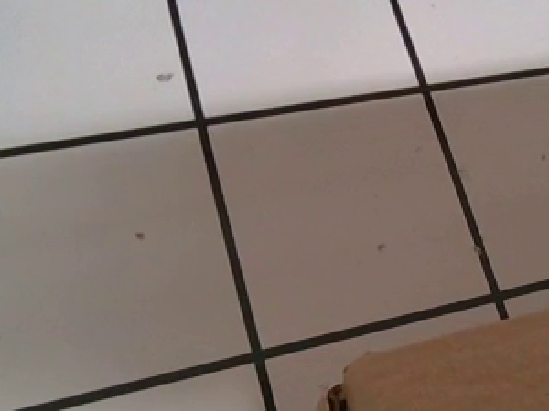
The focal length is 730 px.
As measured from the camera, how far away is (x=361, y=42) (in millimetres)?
330

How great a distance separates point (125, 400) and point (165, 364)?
1.8 centimetres

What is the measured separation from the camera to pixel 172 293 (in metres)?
0.28

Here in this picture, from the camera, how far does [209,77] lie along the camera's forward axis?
31.7cm

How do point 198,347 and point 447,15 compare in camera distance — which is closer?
point 198,347

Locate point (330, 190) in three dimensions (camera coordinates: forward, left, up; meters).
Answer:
(0.300, -0.024, 0.006)

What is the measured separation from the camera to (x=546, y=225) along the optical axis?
30.0cm

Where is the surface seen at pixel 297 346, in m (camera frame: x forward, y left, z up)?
(0.273, -0.009, -0.053)

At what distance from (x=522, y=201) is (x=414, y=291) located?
0.07 m

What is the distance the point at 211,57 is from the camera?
0.32 metres

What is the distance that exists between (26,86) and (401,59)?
0.16 metres

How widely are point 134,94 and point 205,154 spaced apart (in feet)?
0.13

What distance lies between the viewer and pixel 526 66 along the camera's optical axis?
1.090 ft

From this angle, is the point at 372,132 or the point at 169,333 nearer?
the point at 169,333

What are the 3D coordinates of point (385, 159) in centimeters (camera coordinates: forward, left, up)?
(30.7, -4.7, 1.9)

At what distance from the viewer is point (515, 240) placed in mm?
296

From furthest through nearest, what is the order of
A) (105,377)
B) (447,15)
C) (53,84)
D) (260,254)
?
(447,15), (53,84), (260,254), (105,377)

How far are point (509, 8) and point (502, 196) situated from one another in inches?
4.02

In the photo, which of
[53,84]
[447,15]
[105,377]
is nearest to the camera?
[105,377]

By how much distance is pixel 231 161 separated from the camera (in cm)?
30.2

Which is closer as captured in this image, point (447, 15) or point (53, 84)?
point (53, 84)

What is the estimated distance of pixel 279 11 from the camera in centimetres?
33.3

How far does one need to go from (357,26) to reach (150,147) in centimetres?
10.9
